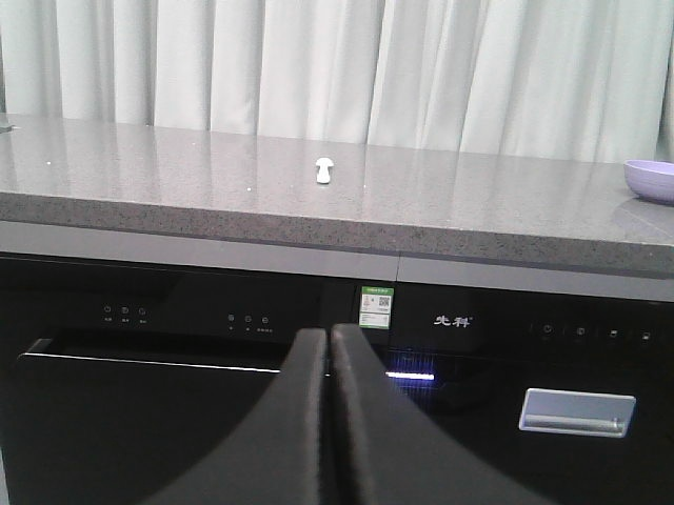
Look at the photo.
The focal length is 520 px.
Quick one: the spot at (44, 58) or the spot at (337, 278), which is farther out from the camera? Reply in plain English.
Out of the spot at (337, 278) and the spot at (44, 58), the one further from the camera is the spot at (44, 58).
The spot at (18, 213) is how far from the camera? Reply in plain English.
Along the camera's viewing axis, the spot at (18, 213) is 2.3 feet out.
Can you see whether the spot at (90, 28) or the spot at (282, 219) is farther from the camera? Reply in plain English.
Depth comparison of the spot at (90, 28) and the spot at (282, 219): the farther is the spot at (90, 28).
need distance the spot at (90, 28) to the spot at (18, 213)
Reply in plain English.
Taking depth into account, the spot at (90, 28) and the spot at (18, 213) are 2.4 feet apart.
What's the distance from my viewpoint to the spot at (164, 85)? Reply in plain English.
The distance between the camera and the spot at (164, 85) comes out to 4.1 feet.
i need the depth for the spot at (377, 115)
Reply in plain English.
The distance from the camera to the spot at (377, 115) is 4.1 feet.
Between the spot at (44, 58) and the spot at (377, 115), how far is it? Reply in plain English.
From the spot at (377, 115) to the spot at (44, 58) it is 2.7 feet.
